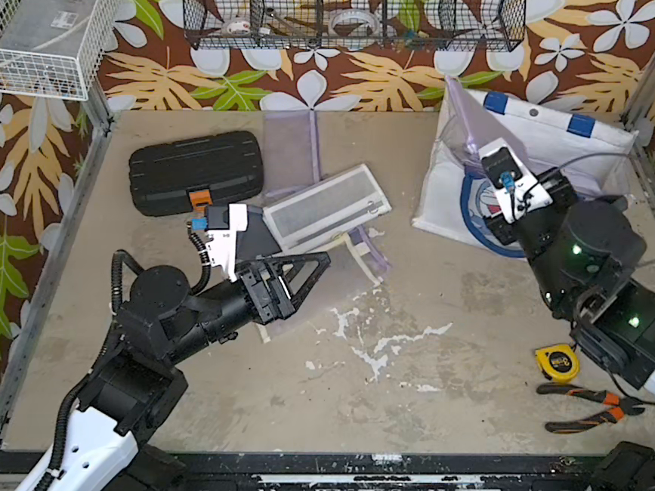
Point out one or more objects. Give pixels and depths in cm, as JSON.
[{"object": "yellow tape measure", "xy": [552, 367], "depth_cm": 85.4}, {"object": "black plastic tool case", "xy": [202, 173], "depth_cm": 107.1}, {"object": "orange black pliers", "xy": [615, 407], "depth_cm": 84.2}]
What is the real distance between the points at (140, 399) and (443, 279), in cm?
58.9
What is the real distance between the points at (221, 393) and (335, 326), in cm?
20.7
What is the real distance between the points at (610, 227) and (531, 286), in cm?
51.2
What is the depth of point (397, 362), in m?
0.890
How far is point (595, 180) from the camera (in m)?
0.959
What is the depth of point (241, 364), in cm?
89.5
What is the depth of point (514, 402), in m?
0.854
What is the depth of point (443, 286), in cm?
97.3
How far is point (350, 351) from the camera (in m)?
0.901
